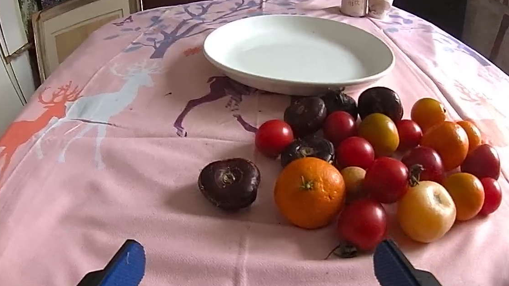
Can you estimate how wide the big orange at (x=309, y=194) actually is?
1.7 inches.

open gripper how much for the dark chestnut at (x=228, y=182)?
1.7 inches.

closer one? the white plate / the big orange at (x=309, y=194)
The big orange.

